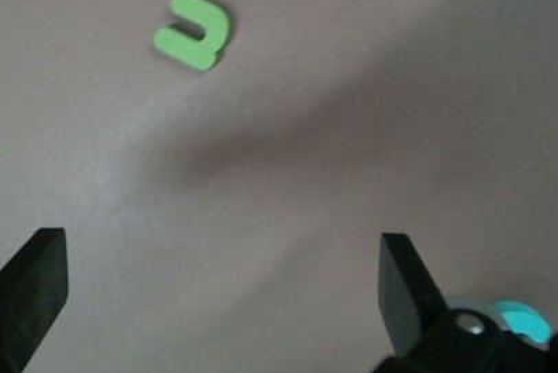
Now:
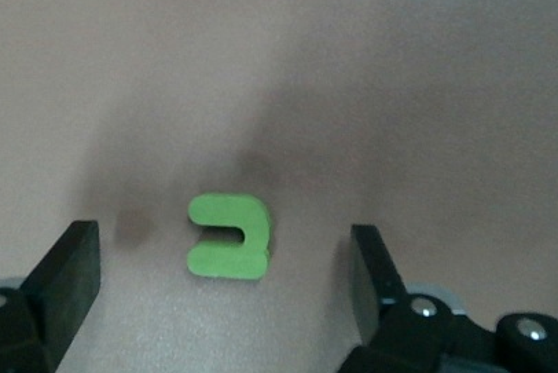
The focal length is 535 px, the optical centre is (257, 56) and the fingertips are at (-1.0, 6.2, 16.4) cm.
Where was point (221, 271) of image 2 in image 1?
[178, 55]
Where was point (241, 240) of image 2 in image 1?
[201, 37]
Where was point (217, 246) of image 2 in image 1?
[181, 35]
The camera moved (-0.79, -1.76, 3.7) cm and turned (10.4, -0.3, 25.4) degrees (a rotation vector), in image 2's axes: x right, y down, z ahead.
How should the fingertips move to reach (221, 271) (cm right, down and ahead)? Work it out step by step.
Match in image 1: (178, 55)
Lens distortion: small
Without the rotation = (178, 55) rotated by (-10.4, 0.3, -25.4) degrees = (208, 184)
Disparity in y = 184 - 271 = -87 px
Pixels from centre = 184 - 56 = 128 px
Depth = (focal length * move down - pixels from centre * move ahead) / disparity = (535 * (-1.76) - 128 * 3.7) / (-87) = (-941.6 - 473.6) / (-87) = -1415.2 / (-87) = 16.3 cm
Right of the camera = (x - centre x) * depth / focal length = (221 - 257) * 16.3 / 535 = -1.1 cm
Down from the camera = (y - centre y) * depth / focal length = (271 - 56) * 16.3 / 535 = 6.6 cm
Offset = (right, down, depth) - fingertips = (-1.1, 6.6, 16.3) - (-1.0, 6.2, 16.4) = (-0.1, 0.4, -0.1) cm
Between the fingers? yes
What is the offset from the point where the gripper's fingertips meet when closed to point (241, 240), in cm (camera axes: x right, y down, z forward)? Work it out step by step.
Match in image 1: (201, 37)
Lens distortion: small
Without the rotation = (201, 37) rotated by (-10.4, 0.3, -25.4) degrees = (222, 157)
Disparity in y = 157 - 240 = -83 px
Pixels from centre = 157 - 56 = 101 px
Depth = (focal length * move down - pixels from centre * move ahead) / disparity = (535 * (-1.76) - 101 * 3.7) / (-83) = (-941.6 - 373.7) / (-83) = -1315.3 / (-83) = 15.8 cm
Right of the camera = (x - centre x) * depth / focal length = (241 - 257) * 15.8 / 535 = -0.5 cm
Down from the camera = (y - centre y) * depth / focal length = (240 - 56) * 15.8 / 535 = 5.4 cm
Offset = (right, down, depth) - fingertips = (-0.5, 5.4, 15.8) - (-1.0, 6.2, 16.4) = (0.5, -0.8, -0.6) cm
Between the fingers? yes
